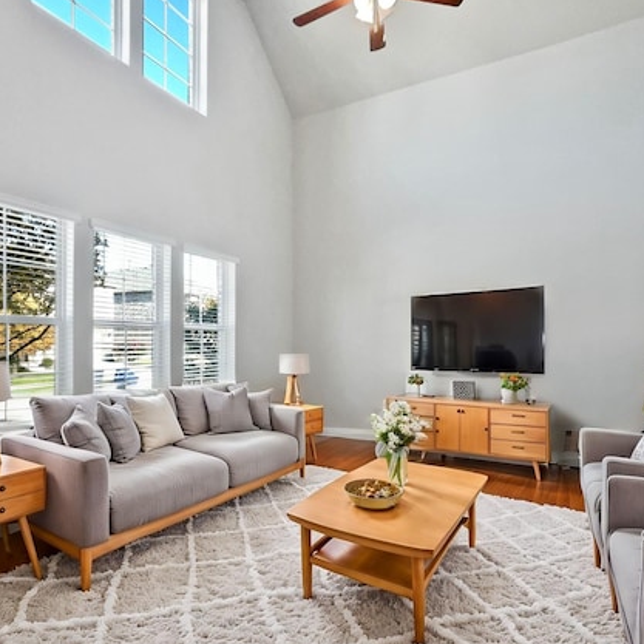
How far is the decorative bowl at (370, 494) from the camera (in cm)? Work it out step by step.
Edge pixels: (344, 489), (401, 496)
Actual span ≈ 30.0 cm
Span in pixels = √((401 − 344)² + (496 − 489)²) = 57 px
Focal length ≈ 500 px
Depth = focal length × actual span ÷ span in pixels = 500 × 30.0 ÷ 57 = 263.2 cm
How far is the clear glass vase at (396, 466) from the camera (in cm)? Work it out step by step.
Edge pixels: (402, 448), (403, 490)
Actual span ≈ 23.4 cm
Span in pixels = √((403 − 402)² + (490 − 448)²) = 42 px
Depth = focal length × actual span ÷ span in pixels = 500 × 23.4 ÷ 42 = 278.6 cm
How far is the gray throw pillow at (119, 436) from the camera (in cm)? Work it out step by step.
Edge pixels: (103, 402), (125, 462)
Actual span ≈ 42.2 cm
Span in pixels = √((125 − 103)² + (462 − 402)²) = 64 px
Depth = focal length × actual span ÷ span in pixels = 500 × 42.2 ÷ 64 = 329.7 cm
